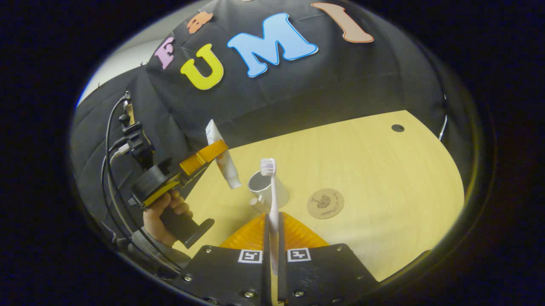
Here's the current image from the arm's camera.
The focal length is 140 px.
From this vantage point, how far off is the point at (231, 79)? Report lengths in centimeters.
59.3 centimeters.

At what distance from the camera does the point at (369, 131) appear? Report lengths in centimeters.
41.9 centimeters.

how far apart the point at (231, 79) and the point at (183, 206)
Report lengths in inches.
27.7 inches.

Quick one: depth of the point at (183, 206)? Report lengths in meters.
0.172 meters.

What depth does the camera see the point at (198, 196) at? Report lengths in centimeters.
55.6 centimeters.

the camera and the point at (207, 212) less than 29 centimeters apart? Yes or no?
No.

